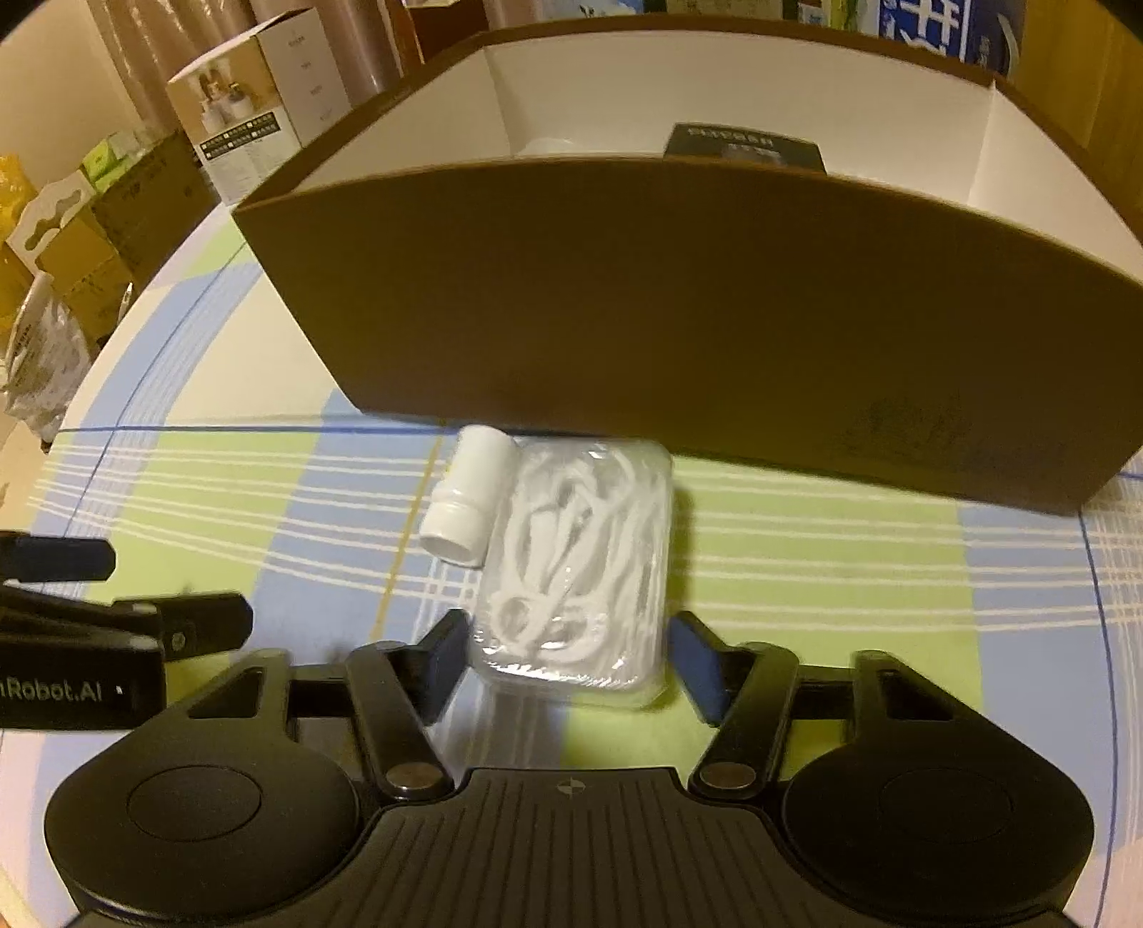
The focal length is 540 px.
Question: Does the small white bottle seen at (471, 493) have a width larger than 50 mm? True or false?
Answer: false

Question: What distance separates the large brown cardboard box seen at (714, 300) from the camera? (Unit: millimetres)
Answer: 135

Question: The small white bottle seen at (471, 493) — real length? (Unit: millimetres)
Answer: 52

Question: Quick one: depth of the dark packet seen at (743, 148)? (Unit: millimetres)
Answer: 208

